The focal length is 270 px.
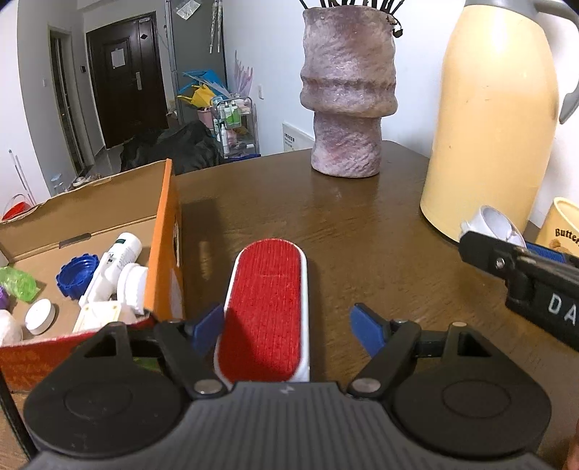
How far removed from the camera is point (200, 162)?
1259 millimetres

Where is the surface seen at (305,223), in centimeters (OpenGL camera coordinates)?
(1.8, 1.9, -29.0)

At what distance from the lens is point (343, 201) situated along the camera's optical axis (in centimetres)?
32.5

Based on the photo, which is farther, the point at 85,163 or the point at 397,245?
the point at 85,163

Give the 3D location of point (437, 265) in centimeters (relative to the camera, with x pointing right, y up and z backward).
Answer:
(14.1, -2.3, -22.8)

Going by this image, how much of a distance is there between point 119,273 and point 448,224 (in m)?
0.325

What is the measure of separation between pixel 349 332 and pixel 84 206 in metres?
0.330

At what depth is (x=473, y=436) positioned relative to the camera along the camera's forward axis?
0.112 feet

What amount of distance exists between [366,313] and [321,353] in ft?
0.228

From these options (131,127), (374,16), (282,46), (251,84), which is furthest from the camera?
(131,127)

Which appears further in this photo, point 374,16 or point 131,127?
point 131,127

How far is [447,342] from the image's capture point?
0.240 feet

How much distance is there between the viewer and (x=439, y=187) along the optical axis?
25.1cm

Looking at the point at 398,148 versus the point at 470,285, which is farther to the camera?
the point at 398,148

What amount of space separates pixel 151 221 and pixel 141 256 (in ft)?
0.222

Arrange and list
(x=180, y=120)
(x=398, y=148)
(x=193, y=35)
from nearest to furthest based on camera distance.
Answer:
(x=398, y=148)
(x=193, y=35)
(x=180, y=120)

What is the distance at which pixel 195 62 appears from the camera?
214.7cm

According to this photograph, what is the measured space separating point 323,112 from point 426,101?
33.7cm

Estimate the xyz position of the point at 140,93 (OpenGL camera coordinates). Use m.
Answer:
(-2.340, 2.347, -3.344)

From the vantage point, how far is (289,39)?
96.4 cm

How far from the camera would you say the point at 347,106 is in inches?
11.72

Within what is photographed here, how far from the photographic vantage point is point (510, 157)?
6.82 inches

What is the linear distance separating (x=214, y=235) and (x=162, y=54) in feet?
14.728
